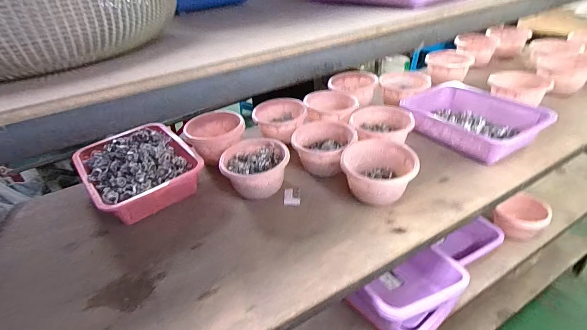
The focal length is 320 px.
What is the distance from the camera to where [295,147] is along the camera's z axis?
2.421 feet

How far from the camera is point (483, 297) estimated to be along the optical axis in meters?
1.18

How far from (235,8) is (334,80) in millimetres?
521

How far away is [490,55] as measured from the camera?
3.659 ft

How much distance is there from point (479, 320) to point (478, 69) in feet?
2.86

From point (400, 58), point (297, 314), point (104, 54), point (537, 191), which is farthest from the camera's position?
point (400, 58)

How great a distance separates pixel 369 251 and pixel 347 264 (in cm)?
4.6

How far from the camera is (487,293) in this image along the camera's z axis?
1184 mm

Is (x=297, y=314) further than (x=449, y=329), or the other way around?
(x=449, y=329)

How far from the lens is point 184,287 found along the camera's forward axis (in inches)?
21.01

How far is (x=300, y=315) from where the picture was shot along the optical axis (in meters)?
0.48

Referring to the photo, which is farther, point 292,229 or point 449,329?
point 449,329

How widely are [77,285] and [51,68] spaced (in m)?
0.45

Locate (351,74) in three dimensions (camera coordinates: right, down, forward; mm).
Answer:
(179, -278, 995)

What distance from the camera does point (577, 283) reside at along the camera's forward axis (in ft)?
4.39

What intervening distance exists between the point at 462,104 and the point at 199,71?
0.82 m

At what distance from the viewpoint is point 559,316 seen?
1243 mm

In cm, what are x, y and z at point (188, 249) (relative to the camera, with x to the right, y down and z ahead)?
(-19.5, 15.7, 60.0)

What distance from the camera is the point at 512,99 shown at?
32.84 inches

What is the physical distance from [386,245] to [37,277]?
2.038 feet

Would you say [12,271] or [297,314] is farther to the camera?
[12,271]

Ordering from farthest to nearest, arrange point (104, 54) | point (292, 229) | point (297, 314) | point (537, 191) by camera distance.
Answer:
1. point (537, 191)
2. point (292, 229)
3. point (297, 314)
4. point (104, 54)

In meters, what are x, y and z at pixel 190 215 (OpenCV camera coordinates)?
(-0.213, 0.105, 0.670)
